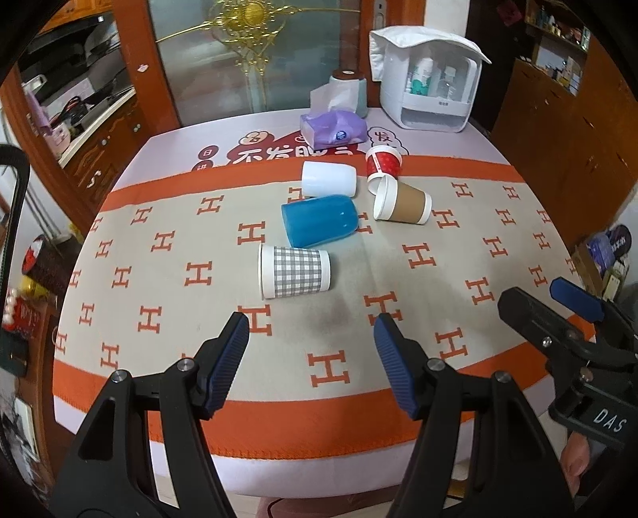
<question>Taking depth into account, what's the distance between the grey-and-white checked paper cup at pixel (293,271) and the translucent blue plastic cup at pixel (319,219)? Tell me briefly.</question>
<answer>Just about 9.4 centimeters.</answer>
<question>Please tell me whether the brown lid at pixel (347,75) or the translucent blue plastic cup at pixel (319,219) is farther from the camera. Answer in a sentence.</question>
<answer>The brown lid lies farther out.</answer>
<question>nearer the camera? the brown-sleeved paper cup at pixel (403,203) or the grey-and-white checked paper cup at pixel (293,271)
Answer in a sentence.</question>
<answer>Pretty sure it's the grey-and-white checked paper cup.</answer>
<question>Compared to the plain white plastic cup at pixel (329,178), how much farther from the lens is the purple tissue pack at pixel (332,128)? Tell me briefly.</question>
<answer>By about 10.5 centimeters.</answer>
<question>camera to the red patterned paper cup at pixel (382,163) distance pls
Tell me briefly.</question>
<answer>Around 41.5 centimeters.</answer>
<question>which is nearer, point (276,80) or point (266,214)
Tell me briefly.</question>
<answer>Going with point (266,214).</answer>
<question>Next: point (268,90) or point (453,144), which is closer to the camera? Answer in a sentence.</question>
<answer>Point (453,144) is nearer.</answer>
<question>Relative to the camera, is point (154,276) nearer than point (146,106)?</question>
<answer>Yes</answer>
